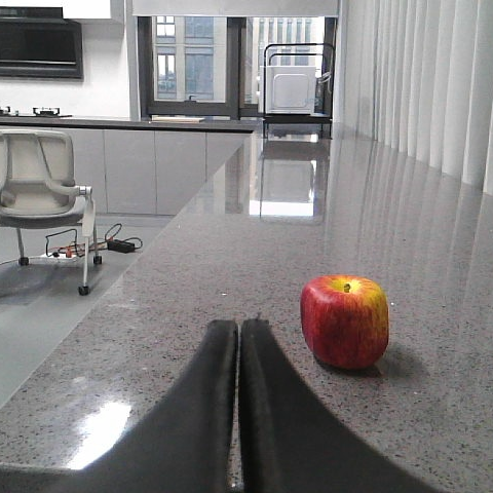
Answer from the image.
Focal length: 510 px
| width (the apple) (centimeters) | 6.6 |
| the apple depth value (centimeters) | 37.5 |
